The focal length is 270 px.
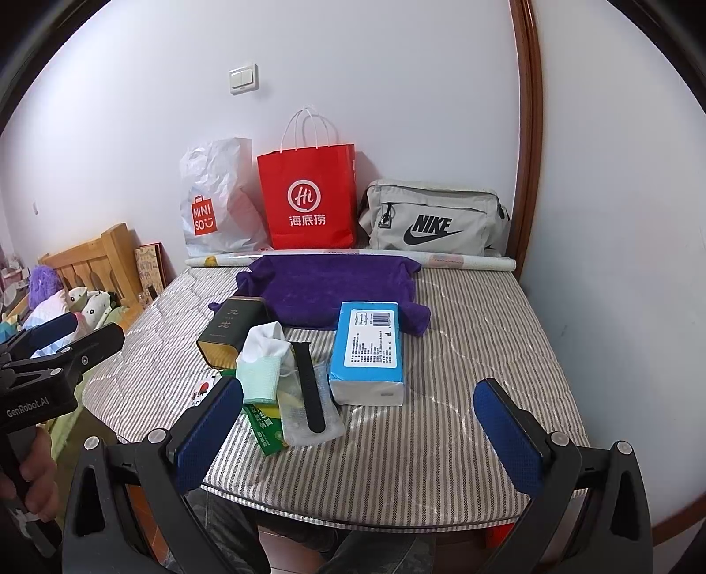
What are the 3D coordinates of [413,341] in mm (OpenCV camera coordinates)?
(91, 68, 441)

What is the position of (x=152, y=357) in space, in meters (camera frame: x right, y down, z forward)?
(-0.402, 0.112, 0.411)

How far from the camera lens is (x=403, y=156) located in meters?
0.67

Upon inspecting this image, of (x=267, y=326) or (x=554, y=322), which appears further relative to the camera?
(x=554, y=322)

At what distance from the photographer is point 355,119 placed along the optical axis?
2.027 feet

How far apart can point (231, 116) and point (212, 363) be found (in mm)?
699

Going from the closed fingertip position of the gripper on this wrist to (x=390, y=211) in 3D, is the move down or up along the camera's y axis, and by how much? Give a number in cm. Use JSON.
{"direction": "up", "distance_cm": 25.4}

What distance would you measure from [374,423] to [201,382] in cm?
27.9

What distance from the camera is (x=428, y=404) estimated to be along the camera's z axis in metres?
0.34

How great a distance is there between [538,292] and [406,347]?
0.51 m

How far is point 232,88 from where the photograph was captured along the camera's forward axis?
54.9cm

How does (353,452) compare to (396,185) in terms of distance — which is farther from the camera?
(396,185)

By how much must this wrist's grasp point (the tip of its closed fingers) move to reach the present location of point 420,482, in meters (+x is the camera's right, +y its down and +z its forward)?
(0.069, 0.171, 0.125)

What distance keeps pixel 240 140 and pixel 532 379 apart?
820mm

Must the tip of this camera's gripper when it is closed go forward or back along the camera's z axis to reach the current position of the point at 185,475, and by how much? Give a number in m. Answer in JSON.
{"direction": "back", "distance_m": 0.073}

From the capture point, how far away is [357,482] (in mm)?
259

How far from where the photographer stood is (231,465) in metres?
0.27

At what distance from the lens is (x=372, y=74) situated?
1.761 feet

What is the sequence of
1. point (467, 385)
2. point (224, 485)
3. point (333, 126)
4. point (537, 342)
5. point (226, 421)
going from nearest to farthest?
point (226, 421) → point (224, 485) → point (467, 385) → point (537, 342) → point (333, 126)

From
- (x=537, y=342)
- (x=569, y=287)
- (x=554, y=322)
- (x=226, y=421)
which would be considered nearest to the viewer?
(x=226, y=421)

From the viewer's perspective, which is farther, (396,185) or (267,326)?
(396,185)

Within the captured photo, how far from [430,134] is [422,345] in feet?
1.86

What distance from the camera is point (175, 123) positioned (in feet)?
1.98

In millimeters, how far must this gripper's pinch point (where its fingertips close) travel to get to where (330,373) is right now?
201

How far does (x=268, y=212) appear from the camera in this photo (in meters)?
0.67

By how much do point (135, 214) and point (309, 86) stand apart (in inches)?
33.27

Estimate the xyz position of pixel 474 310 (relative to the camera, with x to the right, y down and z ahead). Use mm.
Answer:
(227, 19, 502)
